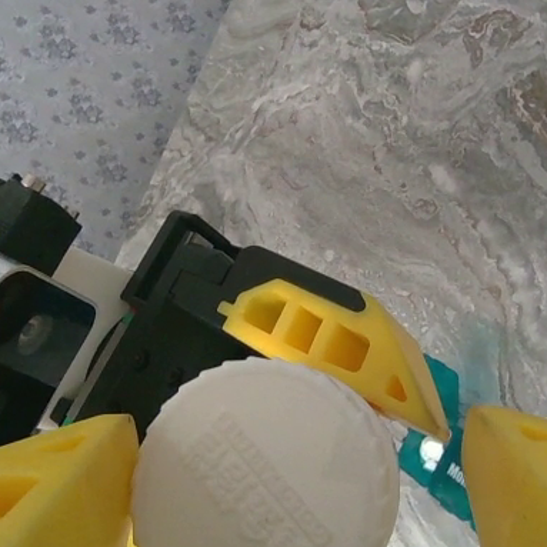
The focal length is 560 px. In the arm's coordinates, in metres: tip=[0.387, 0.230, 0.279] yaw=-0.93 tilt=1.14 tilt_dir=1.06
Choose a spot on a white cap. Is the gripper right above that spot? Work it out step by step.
White cap: pixel (269, 462)
Going straight down, the gripper lands at: (301, 437)
Error right in the picture ≈ 0.001 m
Error up in the picture ≈ -0.005 m
Picture right, in the arm's axes = (cos(yaw), sin(yaw)) = (cos(-0.93), sin(-0.93)) = (0.598, -0.802)
Picture up, in the arm's axes = (-sin(yaw), cos(yaw)) = (0.802, 0.598)
Move = error right × picture right + error up × picture up = 0.001 × (0.598, -0.802) + (-0.005) × (0.802, 0.598) = (-0.003, -0.004) m
Goal = tip + move = (0.387, 0.230) + (-0.003, -0.004) = (0.384, 0.226) m
Length of the move = √((-0.003)² + (-0.004)²) = 0.005 m
Lined up (within 0.02 m)? 0.005 < 0.02, so yes
